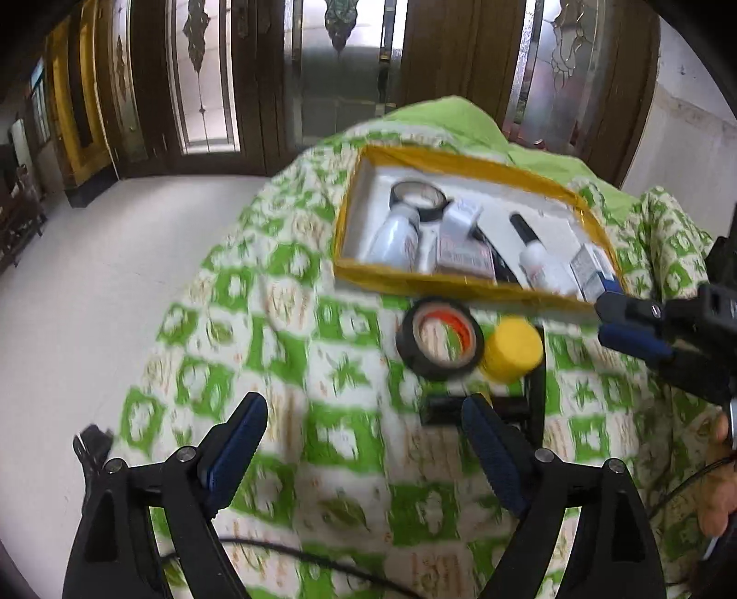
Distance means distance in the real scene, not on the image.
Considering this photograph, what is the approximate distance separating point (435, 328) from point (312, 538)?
159 mm

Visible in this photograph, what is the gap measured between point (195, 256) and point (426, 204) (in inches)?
37.07

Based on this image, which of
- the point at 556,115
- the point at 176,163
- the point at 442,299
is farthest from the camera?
the point at 176,163

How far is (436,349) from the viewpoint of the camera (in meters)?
0.191

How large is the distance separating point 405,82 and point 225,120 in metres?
0.941

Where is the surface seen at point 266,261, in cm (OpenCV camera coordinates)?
(-7.6, -4.4, 20.6)

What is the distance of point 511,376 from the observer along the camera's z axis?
0.170m

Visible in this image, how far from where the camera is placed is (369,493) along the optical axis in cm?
12.6

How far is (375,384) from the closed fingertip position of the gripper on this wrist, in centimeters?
3.7

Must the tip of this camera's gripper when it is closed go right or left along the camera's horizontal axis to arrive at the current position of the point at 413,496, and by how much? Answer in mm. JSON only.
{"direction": "right", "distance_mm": 27}

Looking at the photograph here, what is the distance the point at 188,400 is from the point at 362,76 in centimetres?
121.9

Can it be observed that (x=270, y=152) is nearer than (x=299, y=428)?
No

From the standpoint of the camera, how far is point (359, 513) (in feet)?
0.389

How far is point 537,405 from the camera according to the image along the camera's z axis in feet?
0.518

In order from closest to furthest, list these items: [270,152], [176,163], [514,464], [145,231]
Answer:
1. [514,464]
2. [145,231]
3. [270,152]
4. [176,163]

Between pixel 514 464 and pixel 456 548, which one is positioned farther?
pixel 456 548

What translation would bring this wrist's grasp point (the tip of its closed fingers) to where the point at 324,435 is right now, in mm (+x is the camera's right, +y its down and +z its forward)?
(-21, 28, 11)

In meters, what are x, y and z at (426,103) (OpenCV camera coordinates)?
(0.095, -0.330, 0.338)

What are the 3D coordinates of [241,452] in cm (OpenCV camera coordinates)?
(-4.1, 4.5, 8.1)

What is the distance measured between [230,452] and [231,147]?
65.22 inches

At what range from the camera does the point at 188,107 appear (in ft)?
3.379

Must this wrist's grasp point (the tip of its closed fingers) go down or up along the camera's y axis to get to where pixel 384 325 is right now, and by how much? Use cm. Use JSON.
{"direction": "up", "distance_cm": 2.9}

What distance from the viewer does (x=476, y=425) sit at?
93mm

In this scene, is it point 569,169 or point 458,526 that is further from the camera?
point 569,169

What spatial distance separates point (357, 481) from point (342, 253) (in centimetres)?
15.9

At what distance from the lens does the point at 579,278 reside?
24.1cm

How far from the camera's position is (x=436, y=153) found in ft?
0.918
